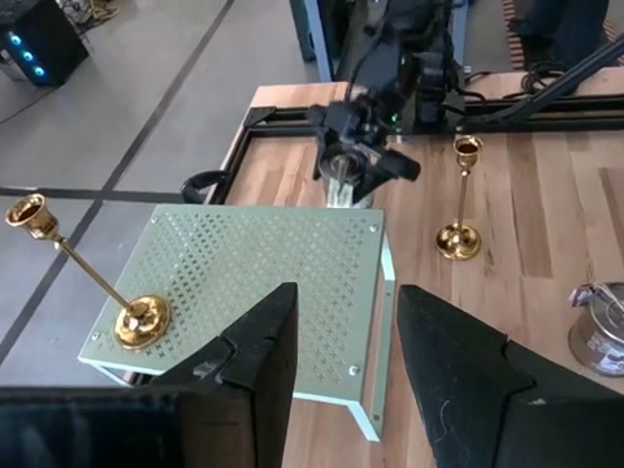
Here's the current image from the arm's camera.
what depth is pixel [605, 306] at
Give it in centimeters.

45.5 cm.

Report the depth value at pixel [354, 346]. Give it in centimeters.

41.2 cm.

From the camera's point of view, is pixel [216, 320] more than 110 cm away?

No.

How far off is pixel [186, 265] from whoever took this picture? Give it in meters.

0.515 m.

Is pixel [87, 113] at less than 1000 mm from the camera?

No.

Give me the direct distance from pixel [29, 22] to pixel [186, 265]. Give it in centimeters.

321.6 cm.

